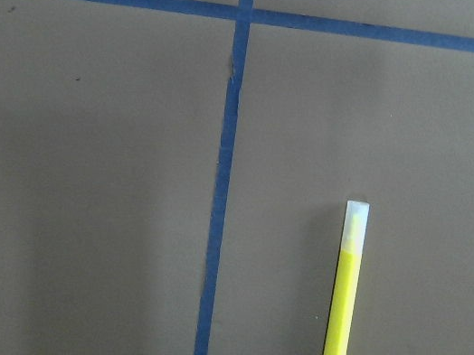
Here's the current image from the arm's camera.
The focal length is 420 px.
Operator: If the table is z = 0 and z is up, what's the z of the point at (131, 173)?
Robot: Measured up from the table, the point at (131, 173) is at 0.0cm.
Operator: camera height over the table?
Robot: The lens's height over the table is 30.1cm.
